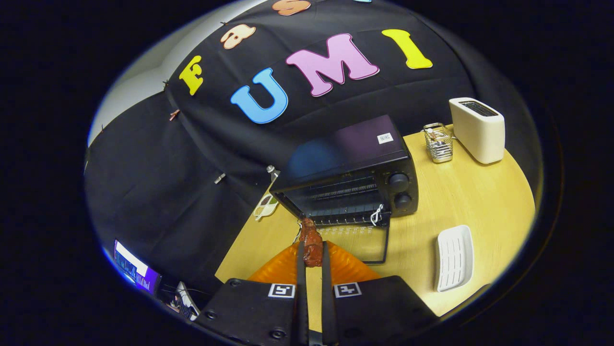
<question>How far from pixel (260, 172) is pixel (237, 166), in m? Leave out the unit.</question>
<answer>0.185</answer>
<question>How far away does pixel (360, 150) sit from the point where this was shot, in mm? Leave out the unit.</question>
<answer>306</answer>
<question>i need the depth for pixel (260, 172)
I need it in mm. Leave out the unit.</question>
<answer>1070</answer>
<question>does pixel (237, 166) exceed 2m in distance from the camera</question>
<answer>No.</answer>
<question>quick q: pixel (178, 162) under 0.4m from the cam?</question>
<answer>No.</answer>
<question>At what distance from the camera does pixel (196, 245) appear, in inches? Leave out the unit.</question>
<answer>30.3</answer>
